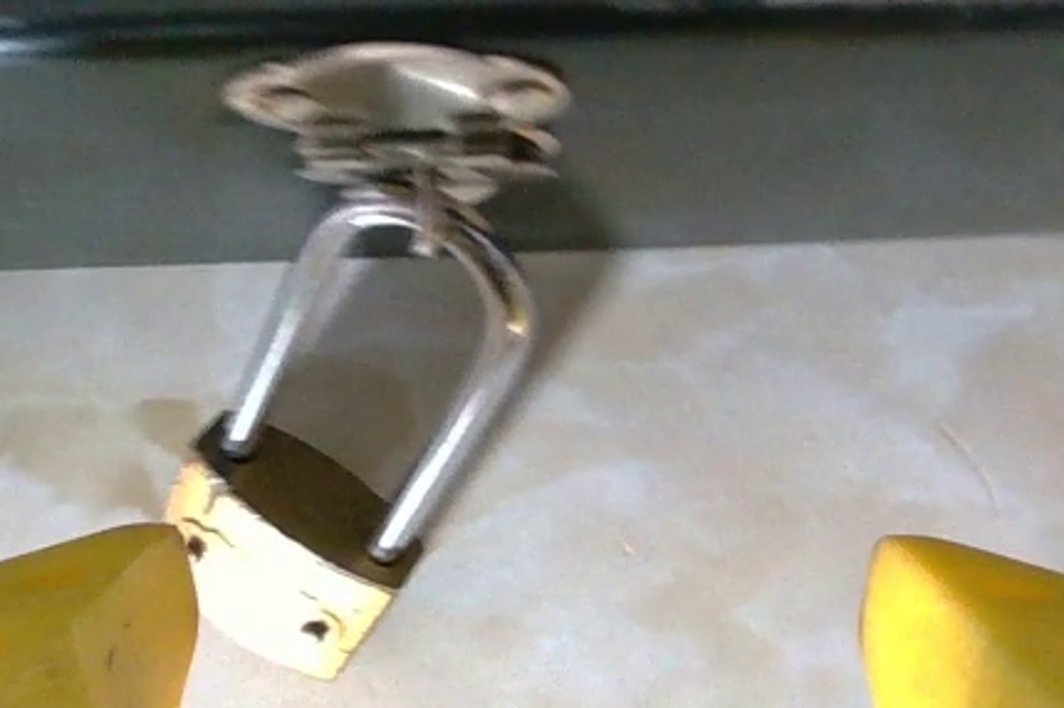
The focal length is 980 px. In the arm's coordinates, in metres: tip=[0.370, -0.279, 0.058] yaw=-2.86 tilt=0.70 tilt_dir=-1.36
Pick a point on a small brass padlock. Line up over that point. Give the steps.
Small brass padlock: pixel (283, 560)
Going straight down, the gripper lands at: (509, 545)
Offset right in the picture ≈ -0.027 m
Offset up in the picture ≈ 0.000 m
Picture right, in the arm's axes = (cos(yaw), sin(yaw)) = (cos(-2.86), sin(-2.86)) = (-0.961, -0.278)
Picture up, in the arm's axes = (-sin(yaw), cos(yaw)) = (0.278, -0.961)
Move = offset right · picture right + offset up · picture up = -0.027 · (-0.961, -0.278) + 0.000 · (0.278, -0.961) = (0.026, 0.008) m
New position = tip + move = (0.370, -0.279) + (0.026, 0.008) = (0.396, -0.271) m
Length of the move = √(0.026² + 0.008²) = 0.027 m
Already lined up (within 0.02 m)? 0.027 ≥ 0.02, so no
